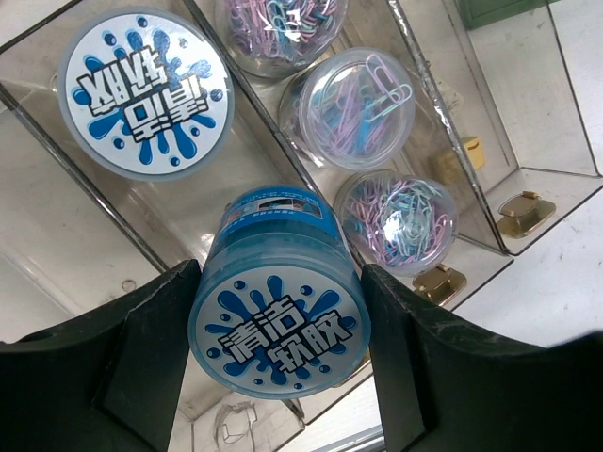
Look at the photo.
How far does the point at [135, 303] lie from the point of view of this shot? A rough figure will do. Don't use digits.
Ninety-eight millimetres.
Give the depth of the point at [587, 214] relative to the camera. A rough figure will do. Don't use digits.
Three hundred twenty-one millimetres.
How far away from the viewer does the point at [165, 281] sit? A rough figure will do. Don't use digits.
One hundred eighteen millimetres.
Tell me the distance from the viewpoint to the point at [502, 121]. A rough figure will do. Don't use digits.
Two hundred seventy millimetres.
